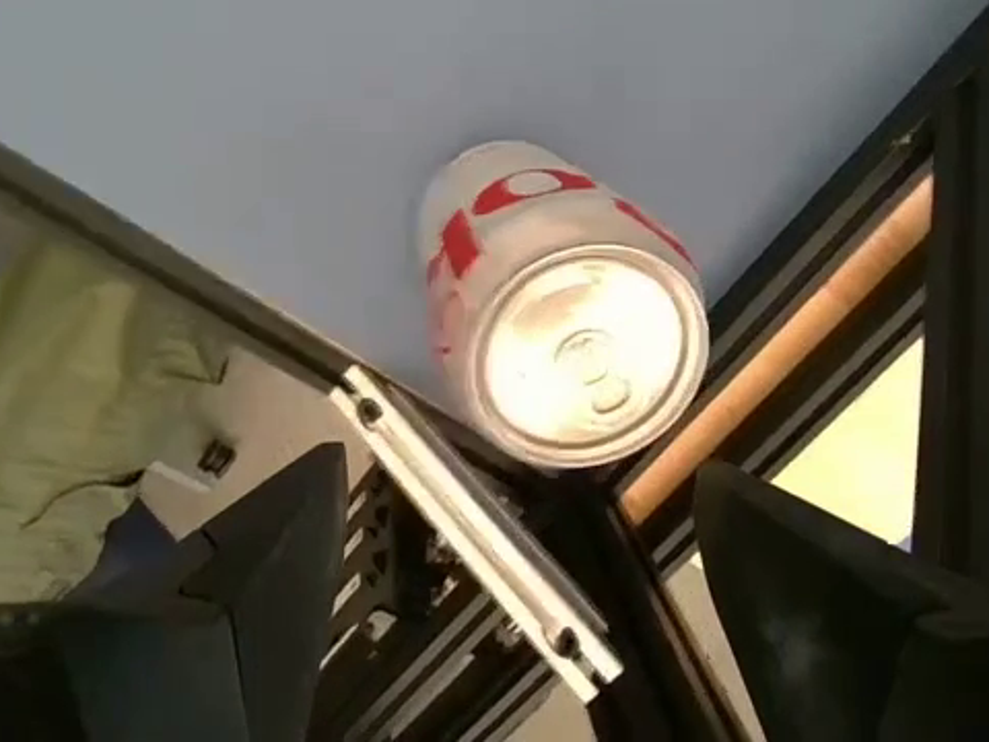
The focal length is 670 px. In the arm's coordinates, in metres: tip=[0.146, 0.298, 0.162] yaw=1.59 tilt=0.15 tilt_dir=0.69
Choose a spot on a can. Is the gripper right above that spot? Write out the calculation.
Can: pixel (567, 308)
Spot straight below the gripper: (496, 365)
Gap right in the picture: about 0.015 m
Gap up in the picture: about 0.012 m
Picture right, in the arm's axes = (cos(yaw), sin(yaw)) = (cos(1.59), sin(1.59)) = (-0.019, 1.000)
Picture up, in the arm's axes = (-sin(yaw), cos(yaw)) = (-1.000, -0.019)
Move = gap right * picture right + gap up * picture up = 0.015 * (-0.019, 1.000) + 0.012 * (-1.000, -0.019) = (-0.012, 0.015) m
Goal = tip + move = (0.146, 0.298) + (-0.012, 0.015) = (0.134, 0.313) m
Distance to move = sqrt((-0.012)^2 + 0.015^2) = 0.019 m
Lined up (within 0.02 m)? 0.019 < 0.02, so yes
